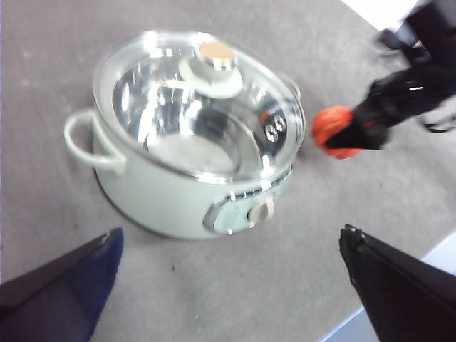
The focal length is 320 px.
Query: if the hand moves 30 inches straight ahead, does it still fall short of the chrome-rimmed lid at column 217, row 139
Result: no
Query: Ignoring left-right and up-down, how far ahead of the fingers along the tool axis is the pot at column 197, row 127?
Result: Roughly 14.8 inches ahead of the tips.
Query: In the left-right direction, how far is the pot at column 197, row 127 from the fingers?
Result: From here, 2.2 inches left.
